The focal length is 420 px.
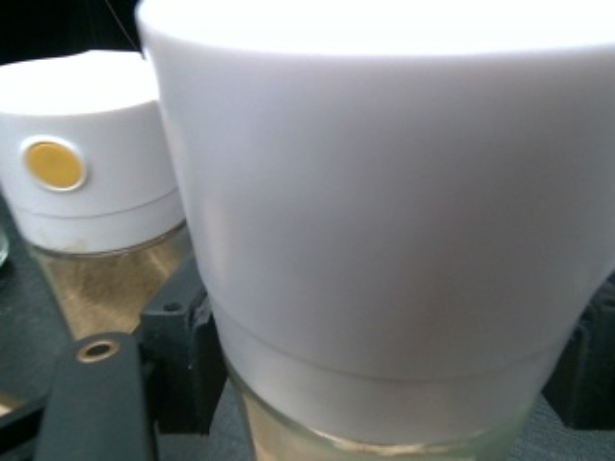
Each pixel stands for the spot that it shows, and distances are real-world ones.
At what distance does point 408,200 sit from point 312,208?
0.010m

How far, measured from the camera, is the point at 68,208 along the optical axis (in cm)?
12.4

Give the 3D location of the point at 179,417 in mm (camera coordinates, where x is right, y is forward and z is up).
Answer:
(-23, 78, -34)

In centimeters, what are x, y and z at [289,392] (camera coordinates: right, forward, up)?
(-0.3, 6.5, -2.5)

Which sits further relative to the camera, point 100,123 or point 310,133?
point 100,123

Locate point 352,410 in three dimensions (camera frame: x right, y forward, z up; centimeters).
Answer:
(0.7, 6.2, -2.7)

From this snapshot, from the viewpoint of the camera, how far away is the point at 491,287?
4.7cm

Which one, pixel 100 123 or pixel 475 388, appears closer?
pixel 475 388

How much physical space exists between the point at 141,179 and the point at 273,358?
8.7 centimetres

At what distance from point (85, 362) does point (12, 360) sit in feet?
0.501

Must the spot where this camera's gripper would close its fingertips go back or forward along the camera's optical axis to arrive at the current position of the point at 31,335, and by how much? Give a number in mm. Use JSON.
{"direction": "forward", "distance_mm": 83}

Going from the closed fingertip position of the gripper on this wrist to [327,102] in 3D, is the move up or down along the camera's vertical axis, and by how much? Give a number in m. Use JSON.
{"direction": "up", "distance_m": 0.018}

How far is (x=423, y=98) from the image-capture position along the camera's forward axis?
36 millimetres

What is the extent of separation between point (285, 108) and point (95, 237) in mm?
111

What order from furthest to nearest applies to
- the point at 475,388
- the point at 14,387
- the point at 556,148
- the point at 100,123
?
the point at 14,387, the point at 100,123, the point at 475,388, the point at 556,148

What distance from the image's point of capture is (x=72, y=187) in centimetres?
12.0

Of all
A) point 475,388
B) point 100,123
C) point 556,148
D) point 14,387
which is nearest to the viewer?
point 556,148

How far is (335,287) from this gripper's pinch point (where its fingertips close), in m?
0.064

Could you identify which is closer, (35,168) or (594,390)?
(594,390)

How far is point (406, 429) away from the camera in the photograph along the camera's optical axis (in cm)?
6.3

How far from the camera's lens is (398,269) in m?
0.046

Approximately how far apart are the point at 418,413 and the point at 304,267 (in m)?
0.031

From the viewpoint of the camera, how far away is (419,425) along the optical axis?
0.207 ft

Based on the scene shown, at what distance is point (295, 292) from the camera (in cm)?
5.2

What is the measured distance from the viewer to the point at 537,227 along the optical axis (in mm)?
43

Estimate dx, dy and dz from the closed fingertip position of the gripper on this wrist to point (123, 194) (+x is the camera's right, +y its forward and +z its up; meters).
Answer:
(-0.070, 0.015, 0.017)

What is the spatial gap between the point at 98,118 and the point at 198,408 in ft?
0.262
